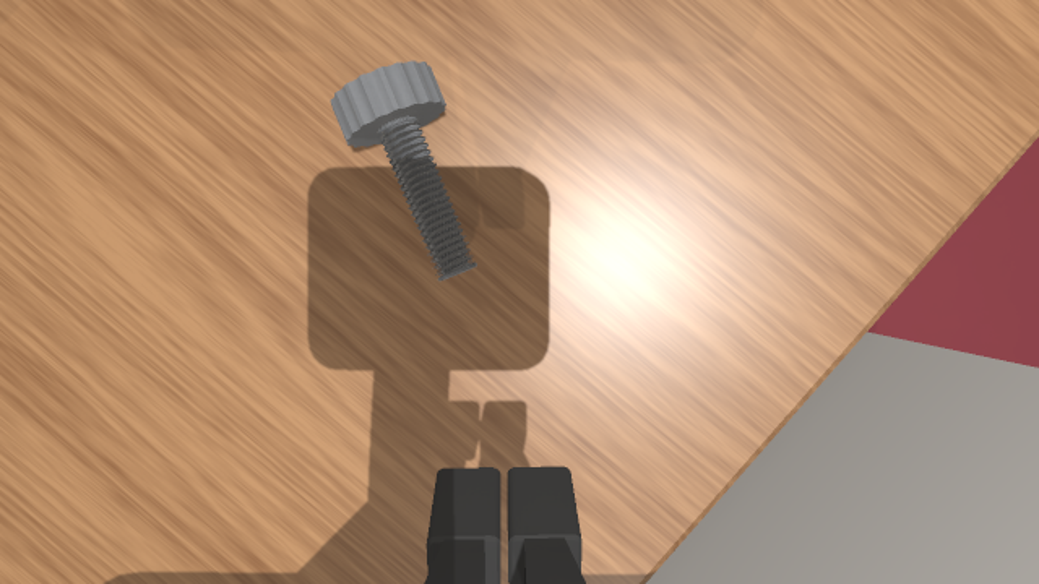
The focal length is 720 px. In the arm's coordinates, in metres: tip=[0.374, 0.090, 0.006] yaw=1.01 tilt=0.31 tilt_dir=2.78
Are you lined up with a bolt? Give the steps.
Bolt: at (396, 122)
Going straight down, the gripper lands at: (520, 404)
Error right in the image ~ -0.026 m
Error up in the image ~ 0.065 m
Image right, in the arm's axes = (cos(yaw), sin(yaw)) = (cos(1.01), sin(1.01)) = (0.532, 0.847)
Image up, in the arm's axes = (-sin(yaw), cos(yaw)) = (-0.847, 0.532)
Move = error right * image right + error up * image up = -0.026 * (0.532, 0.847) + 0.065 * (-0.847, 0.532) = (-0.069, 0.013) m
Goal = tip + move = (0.374, 0.090) + (-0.069, 0.013) = (0.305, 0.103) m
Distance to move = sqrt((-0.069)**2 + 0.013**2) = 0.070 m
Lined up (within 0.02 m)? 0.070 >= 0.02, so no
